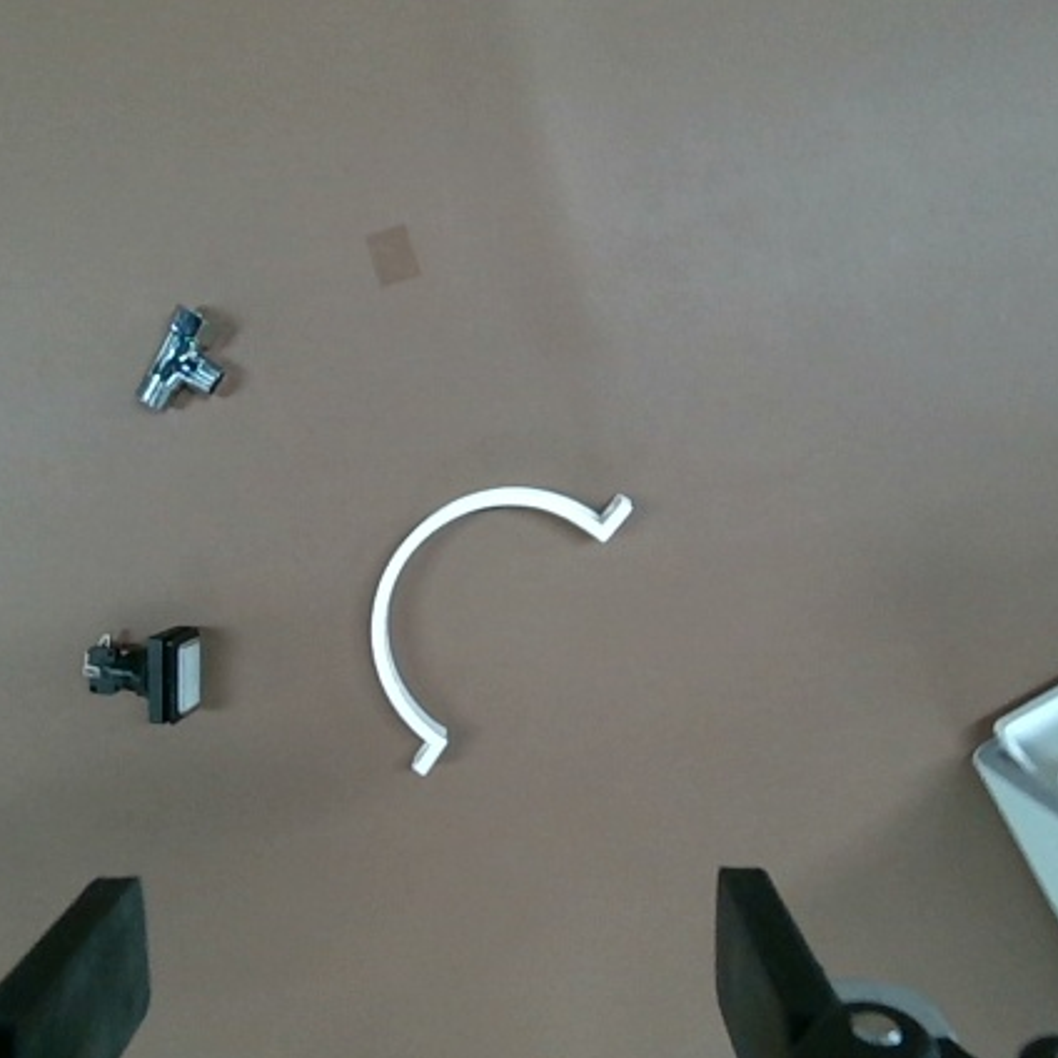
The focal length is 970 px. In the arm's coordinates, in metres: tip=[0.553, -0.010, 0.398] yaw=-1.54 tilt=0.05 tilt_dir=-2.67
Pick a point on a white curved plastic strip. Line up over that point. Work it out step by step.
White curved plastic strip: pixel (502, 497)
Going straight down, the gripper lands at: (463, 539)
Gap right in the picture ≈ 0.023 m
Gap up in the picture ≈ 0.024 m
Picture right, in the arm's axes = (cos(yaw), sin(yaw)) = (cos(-1.54), sin(-1.54)) = (0.031, -1.000)
Picture up, in the arm's axes = (-sin(yaw), cos(yaw)) = (1.000, 0.031)
Move = gap right × picture right + gap up × picture up = 0.023 × (0.031, -1.000) + 0.024 × (1.000, 0.031) = (0.025, -0.022) m
Target = tip + move = (0.553, -0.010) + (0.025, -0.022) = (0.578, -0.032) m
Length of the move = √(0.025² + (-0.022)²) = 0.033 m
Lined up to begin with (within 0.02 m)? 0.033 ≥ 0.02, so no
